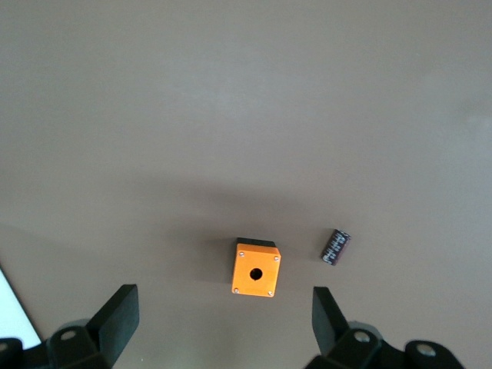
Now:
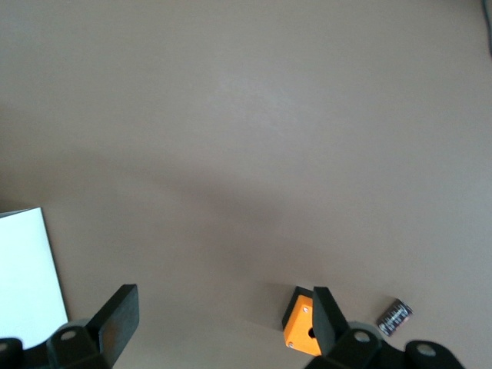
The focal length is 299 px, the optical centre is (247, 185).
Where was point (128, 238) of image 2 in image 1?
[65, 226]
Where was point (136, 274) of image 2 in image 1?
[82, 259]
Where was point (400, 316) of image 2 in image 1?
[339, 243]
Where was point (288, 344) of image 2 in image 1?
[234, 290]
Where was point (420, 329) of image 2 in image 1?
[363, 253]
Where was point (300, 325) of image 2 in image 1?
[241, 269]
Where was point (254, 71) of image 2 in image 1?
[143, 38]
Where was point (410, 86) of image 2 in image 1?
[297, 22]
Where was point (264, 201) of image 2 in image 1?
[184, 162]
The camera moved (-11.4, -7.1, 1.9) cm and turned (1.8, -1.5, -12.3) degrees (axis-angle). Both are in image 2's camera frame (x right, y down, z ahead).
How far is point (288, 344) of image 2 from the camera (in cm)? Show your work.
Match in image 1: (234, 290)
Lens distortion: small
Without the rotation = (234, 290) rotated by (-1.8, 1.5, 12.3) degrees = (218, 296)
Parallax in x = 218 − 288 = -70 px
Pixels from centre = 218 − 247 = -29 px
Depth = (focal length × move right − pixels from centre × move ahead) / parallax = (299 × (-11.4) − (-29) × 1.9) / (-70) = (-3408.6 − (-55.1)) / (-70) = -3353.5 / (-70) = 47.9 cm
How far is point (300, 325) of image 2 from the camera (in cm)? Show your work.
Match in image 1: (241, 269)
Lens distortion: small
Without the rotation = (241, 269) rotated by (-1.8, 1.5, 12.3) degrees = (230, 277)
Parallax in x = 230 − 300 = -70 px
Pixels from centre = 230 − 247 = -17 px
Depth = (focal length × move right − pixels from centre × move ahead) / parallax = (299 × (-11.4) − (-17) × 1.9) / (-70) = (-3408.6 − (-32.3)) / (-70) = -3376.3 / (-70) = 48.2 cm
